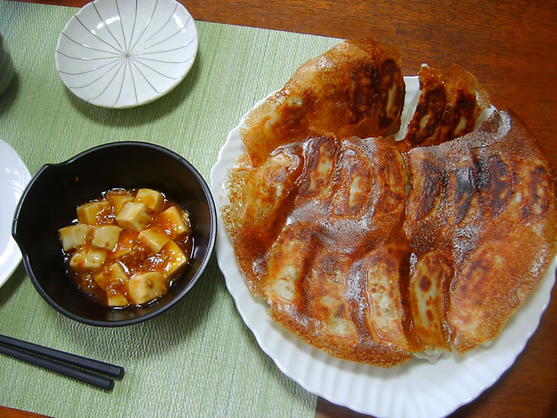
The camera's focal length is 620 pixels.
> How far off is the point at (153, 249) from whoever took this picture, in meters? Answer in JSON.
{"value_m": 0.459}
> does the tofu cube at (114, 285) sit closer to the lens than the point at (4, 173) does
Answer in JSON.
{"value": true}
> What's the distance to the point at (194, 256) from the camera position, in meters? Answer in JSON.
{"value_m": 0.468}
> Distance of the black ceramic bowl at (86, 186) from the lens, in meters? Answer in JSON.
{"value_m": 0.480}
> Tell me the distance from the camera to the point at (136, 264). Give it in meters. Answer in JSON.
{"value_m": 0.456}
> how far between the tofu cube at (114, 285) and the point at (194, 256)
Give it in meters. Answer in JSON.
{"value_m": 0.061}
